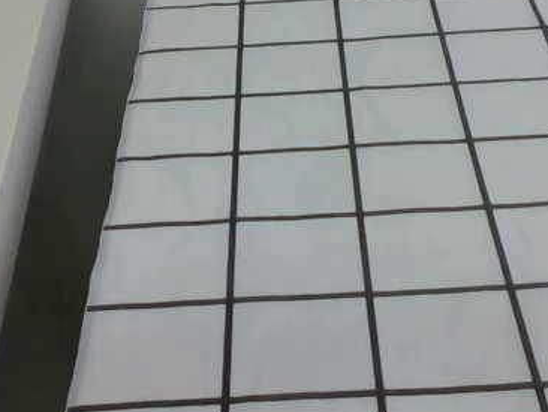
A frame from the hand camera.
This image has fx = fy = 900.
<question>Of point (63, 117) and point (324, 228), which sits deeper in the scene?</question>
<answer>point (63, 117)</answer>
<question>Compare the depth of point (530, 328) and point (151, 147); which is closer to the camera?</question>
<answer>point (530, 328)</answer>
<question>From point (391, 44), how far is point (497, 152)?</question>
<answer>9.7 centimetres</answer>
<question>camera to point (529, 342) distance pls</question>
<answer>31.7 centimetres</answer>
